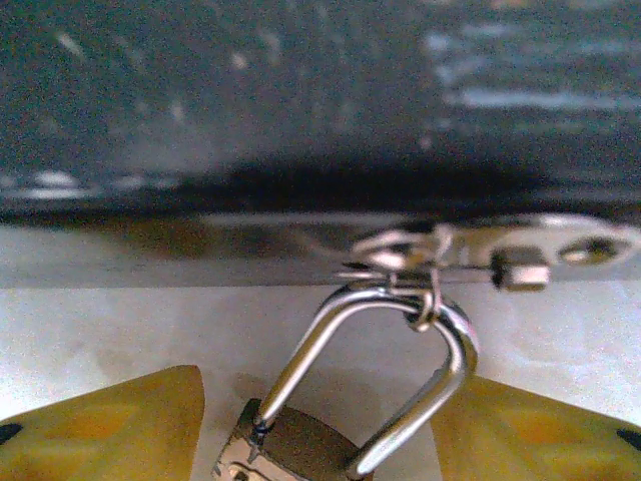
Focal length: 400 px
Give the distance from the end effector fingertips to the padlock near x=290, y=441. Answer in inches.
~0.5in.
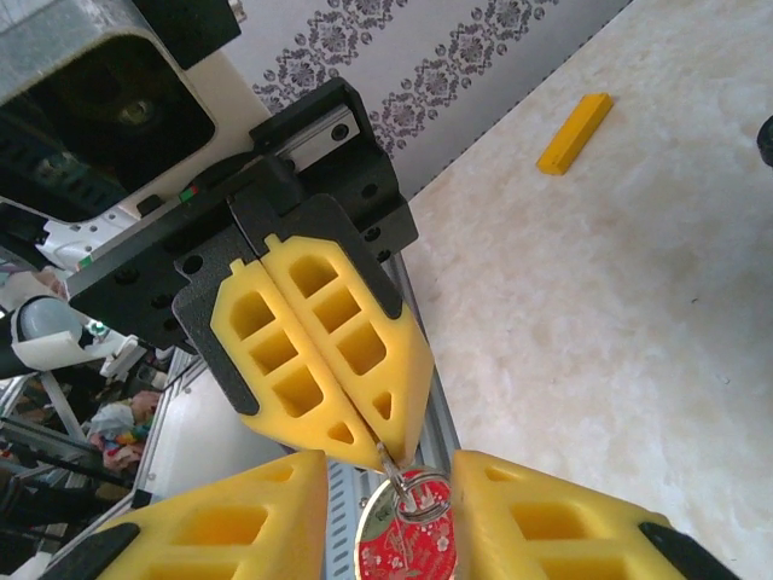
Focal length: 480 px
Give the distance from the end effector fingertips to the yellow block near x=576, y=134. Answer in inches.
~17.7in.
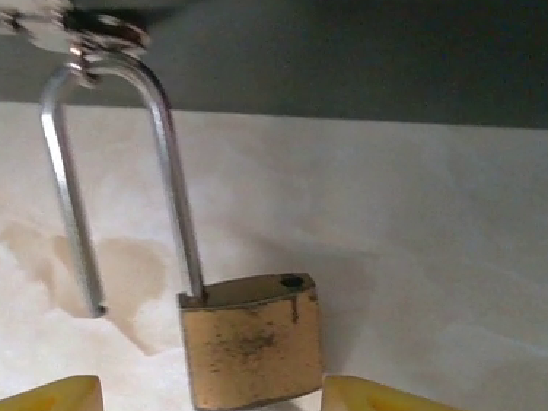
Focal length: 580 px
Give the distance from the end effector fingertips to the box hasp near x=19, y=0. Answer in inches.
~2.8in.
